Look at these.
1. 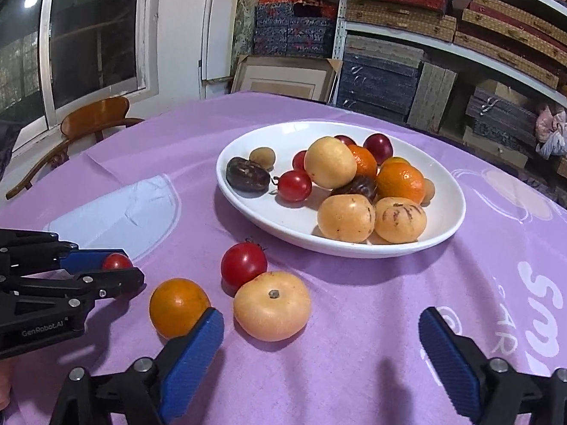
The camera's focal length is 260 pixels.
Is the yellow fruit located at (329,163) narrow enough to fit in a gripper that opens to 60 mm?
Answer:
Yes.
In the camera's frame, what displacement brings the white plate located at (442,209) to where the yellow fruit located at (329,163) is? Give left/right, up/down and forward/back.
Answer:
Left by 116 mm / up by 32 mm / back by 40 mm.
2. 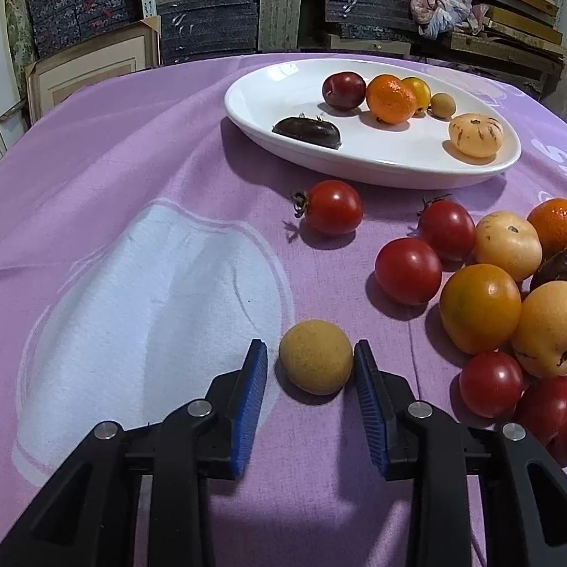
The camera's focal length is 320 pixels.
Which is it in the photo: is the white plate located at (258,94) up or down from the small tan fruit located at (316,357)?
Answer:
Up.
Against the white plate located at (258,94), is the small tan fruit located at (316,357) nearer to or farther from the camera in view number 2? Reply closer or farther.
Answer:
Closer.
